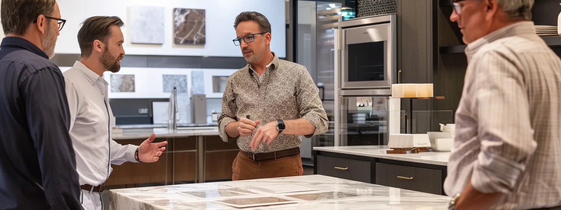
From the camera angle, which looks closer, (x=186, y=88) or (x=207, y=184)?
(x=207, y=184)

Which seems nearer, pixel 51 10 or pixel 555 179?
pixel 555 179

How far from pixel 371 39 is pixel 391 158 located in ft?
5.49

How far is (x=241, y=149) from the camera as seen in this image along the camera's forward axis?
9.95ft

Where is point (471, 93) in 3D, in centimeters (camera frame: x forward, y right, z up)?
(119, 38, 2)

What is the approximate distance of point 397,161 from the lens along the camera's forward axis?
3.61 m

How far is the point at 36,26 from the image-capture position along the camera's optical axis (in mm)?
1687

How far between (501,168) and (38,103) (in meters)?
1.14

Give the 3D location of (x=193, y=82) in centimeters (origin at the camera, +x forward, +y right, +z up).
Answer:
(697, -104, 27)

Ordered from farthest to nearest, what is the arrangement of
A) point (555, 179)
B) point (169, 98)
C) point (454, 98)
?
point (169, 98) > point (454, 98) > point (555, 179)

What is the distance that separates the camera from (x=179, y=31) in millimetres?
6792

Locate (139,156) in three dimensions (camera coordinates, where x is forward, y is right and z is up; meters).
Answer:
(2.42, -0.59, -0.22)

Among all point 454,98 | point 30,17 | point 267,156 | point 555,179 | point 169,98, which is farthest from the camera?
point 169,98

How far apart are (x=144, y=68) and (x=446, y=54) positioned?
11.6ft

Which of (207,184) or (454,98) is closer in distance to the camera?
(207,184)

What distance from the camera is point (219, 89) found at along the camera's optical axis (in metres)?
7.16

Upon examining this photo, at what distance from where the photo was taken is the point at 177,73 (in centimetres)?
689

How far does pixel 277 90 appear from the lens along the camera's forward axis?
117 inches

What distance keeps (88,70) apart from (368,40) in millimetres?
3169

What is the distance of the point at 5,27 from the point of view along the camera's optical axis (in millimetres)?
1685

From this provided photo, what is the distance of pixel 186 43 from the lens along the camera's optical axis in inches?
270

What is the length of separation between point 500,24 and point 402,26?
145 inches

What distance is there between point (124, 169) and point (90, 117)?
3.33 m
